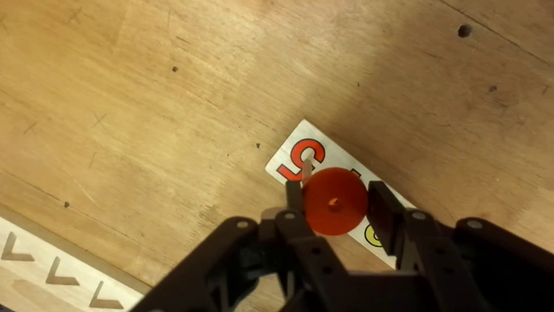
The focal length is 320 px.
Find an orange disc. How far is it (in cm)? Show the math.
Pixel: (333, 190)
Opposite edges: (331, 168), (339, 234)
Size in the image = √((339 - 331)² + (234 - 168)²) = 66 px
Real size ≈ 3.5 cm
Depth = focal length × real size / size in the image = 320 × 3.5 / 66 = 17.0 cm
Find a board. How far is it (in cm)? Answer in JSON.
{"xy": [306, 145], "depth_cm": 26.3}
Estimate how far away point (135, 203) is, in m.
0.294
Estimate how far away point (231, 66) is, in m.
0.256
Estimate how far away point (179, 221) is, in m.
0.295
